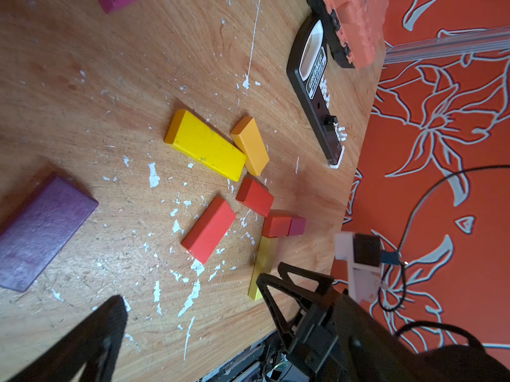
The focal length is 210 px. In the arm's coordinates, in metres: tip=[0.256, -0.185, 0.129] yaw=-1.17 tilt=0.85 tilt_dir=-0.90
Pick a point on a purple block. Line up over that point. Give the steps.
Purple block: at (18, 252)
Where the gripper would land: (124, 226)
Error right in the image: about -0.060 m
Error up in the image: about 0.010 m, ignoring height (the point only appears below the landing spot because of the viewpoint)
Image right, in the arm's axes = (cos(yaw), sin(yaw)) = (cos(-1.17), sin(-1.17)) = (0.390, -0.921)
Image up, in the arm's axes = (-sin(yaw), cos(yaw)) = (0.921, 0.390)
Move = error right * image right + error up * image up = -0.060 * (0.390, -0.921) + 0.010 * (0.921, 0.390) = (-0.014, 0.059) m
Target = tip + move = (0.256, -0.185) + (-0.014, 0.059) = (0.242, -0.126) m
Length of the move = sqrt((-0.014)^2 + 0.059^2) = 0.061 m
Lined up already (within 0.02 m)? 0.061 >= 0.02, so no
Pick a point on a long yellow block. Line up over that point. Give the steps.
Long yellow block: at (190, 136)
Where the gripper would land: (124, 226)
Error right in the image: about 0.056 m
Error up in the image: about 0.063 m
Image right, in the arm's axes = (cos(yaw), sin(yaw)) = (cos(-1.17), sin(-1.17)) = (0.390, -0.921)
Image up, in the arm's axes = (-sin(yaw), cos(yaw)) = (0.921, 0.390)
Move = error right * image right + error up * image up = 0.056 * (0.390, -0.921) + 0.063 * (0.921, 0.390) = (0.080, -0.027) m
Target = tip + move = (0.256, -0.185) + (0.080, -0.027) = (0.336, -0.212) m
Length of the move = sqrt(0.080^2 + (-0.027)^2) = 0.084 m
Lined up already (within 0.02 m)? 0.084 >= 0.02, so no
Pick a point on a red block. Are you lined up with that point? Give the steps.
Red block: at (200, 242)
Where the gripper would land: (124, 226)
Error right in the image: about 0.064 m
Error up in the image: about -0.034 m
Image right, in the arm's axes = (cos(yaw), sin(yaw)) = (cos(-1.17), sin(-1.17)) = (0.390, -0.921)
Image up, in the arm's axes = (-sin(yaw), cos(yaw)) = (0.921, 0.390)
Move = error right * image right + error up * image up = 0.064 * (0.390, -0.921) + (-0.034) * (0.921, 0.390) = (-0.006, -0.072) m
Target = tip + move = (0.256, -0.185) + (-0.006, -0.072) = (0.250, -0.257) m
Length of the move = sqrt((-0.006)^2 + (-0.072)^2) = 0.072 m
Lined up (within 0.02 m)? 0.072 >= 0.02, so no
